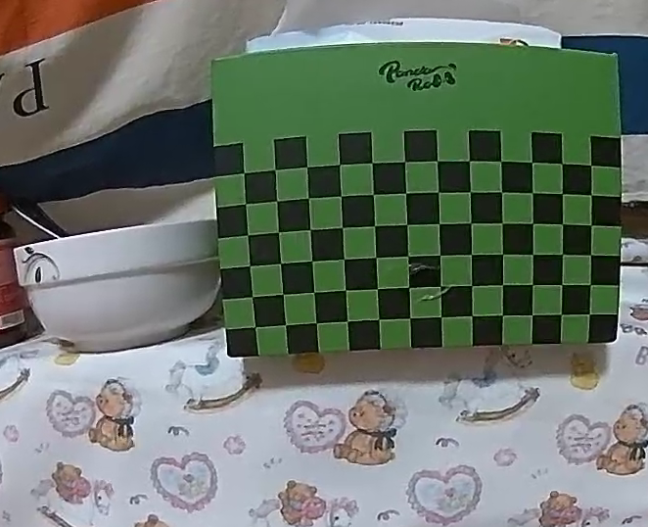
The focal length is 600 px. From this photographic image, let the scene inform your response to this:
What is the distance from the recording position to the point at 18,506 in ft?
0.961

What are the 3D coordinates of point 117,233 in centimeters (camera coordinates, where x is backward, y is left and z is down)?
(-26.8, 9.4, -1.8)

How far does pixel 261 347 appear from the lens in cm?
25.5

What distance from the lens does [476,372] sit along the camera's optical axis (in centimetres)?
26.8

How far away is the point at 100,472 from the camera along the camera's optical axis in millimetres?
288

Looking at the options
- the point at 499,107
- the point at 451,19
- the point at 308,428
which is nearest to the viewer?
the point at 499,107

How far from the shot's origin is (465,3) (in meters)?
0.296

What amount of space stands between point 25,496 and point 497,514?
0.259 m

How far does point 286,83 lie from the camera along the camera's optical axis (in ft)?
0.798

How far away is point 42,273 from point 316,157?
14.1cm

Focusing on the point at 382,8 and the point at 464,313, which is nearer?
the point at 464,313

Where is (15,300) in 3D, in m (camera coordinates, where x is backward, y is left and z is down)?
(-0.354, 0.199, 0.012)

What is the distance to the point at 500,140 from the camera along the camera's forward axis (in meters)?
0.238

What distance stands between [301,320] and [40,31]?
0.764 ft

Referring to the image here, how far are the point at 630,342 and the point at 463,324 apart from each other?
0.297 ft

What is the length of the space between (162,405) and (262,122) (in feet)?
0.462

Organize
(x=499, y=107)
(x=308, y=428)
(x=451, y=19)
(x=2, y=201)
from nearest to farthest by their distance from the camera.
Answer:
(x=499, y=107) < (x=308, y=428) < (x=451, y=19) < (x=2, y=201)

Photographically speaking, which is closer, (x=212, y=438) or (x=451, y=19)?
(x=212, y=438)

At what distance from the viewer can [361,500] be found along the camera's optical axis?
0.906 feet

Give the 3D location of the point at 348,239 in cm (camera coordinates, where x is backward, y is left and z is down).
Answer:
(-24.7, -1.0, -1.0)

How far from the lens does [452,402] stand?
0.269m

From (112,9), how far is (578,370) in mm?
327

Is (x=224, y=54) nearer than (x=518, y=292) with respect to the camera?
No
